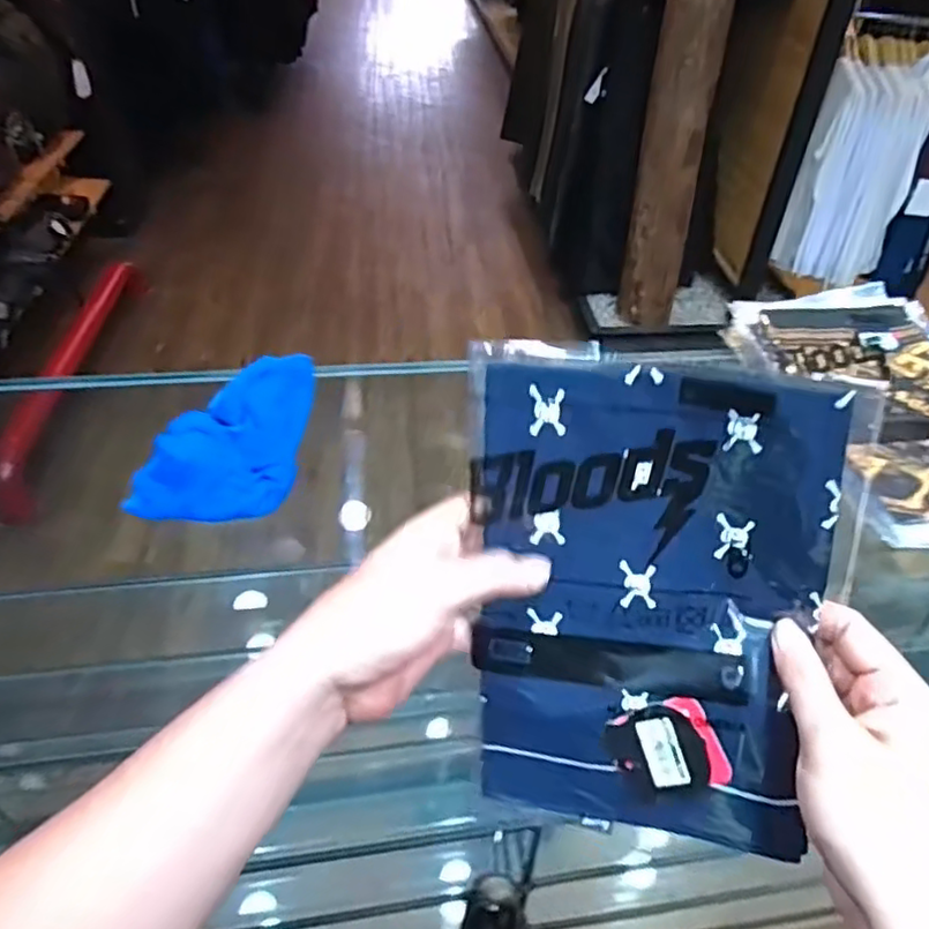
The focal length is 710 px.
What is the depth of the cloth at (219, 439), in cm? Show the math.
Edges: (121, 508), (310, 358)
True size ≈ 22.5 cm
Size in the image = √((310 - 121)² + (508 - 358)²) = 241 px
Depth = focal length · true size / size in the image = 710 · 22.5 / 241 = 66.3 cm
